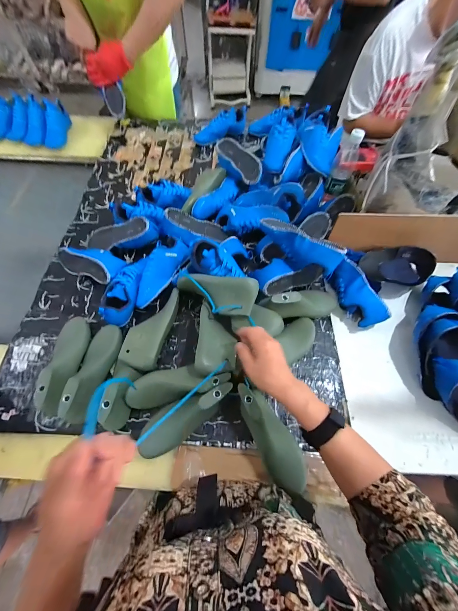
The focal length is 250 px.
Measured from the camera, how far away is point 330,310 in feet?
2.12

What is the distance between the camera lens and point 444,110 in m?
0.47

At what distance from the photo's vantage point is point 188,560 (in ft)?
0.73

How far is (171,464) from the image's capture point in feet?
1.67

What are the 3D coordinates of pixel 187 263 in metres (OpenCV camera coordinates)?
(-0.109, -0.109, 0.653)

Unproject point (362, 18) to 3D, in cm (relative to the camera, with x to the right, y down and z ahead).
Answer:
(66.6, -143.1, 124.3)

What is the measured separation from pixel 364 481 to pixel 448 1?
1392 mm

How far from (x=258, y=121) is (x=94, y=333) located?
976 mm

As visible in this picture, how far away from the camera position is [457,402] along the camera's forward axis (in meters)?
0.54

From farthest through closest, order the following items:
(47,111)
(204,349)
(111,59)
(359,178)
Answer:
1. (47,111)
2. (111,59)
3. (359,178)
4. (204,349)

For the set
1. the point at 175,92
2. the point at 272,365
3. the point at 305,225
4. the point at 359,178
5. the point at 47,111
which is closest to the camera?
the point at 272,365

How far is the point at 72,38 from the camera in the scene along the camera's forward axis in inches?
35.49

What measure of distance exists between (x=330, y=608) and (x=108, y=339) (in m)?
0.58

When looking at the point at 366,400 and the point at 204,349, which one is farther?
the point at 366,400

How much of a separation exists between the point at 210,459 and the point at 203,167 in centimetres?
92.8

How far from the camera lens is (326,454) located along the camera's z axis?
1.103ft

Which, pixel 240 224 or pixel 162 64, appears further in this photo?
pixel 162 64

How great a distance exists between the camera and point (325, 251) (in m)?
0.56

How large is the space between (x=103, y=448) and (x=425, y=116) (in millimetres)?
750

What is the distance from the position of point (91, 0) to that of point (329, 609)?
148.7 cm

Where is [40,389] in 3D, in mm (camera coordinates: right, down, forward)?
(-372, 166, 491)

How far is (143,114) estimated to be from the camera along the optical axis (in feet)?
3.57

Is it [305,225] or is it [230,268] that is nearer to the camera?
[230,268]
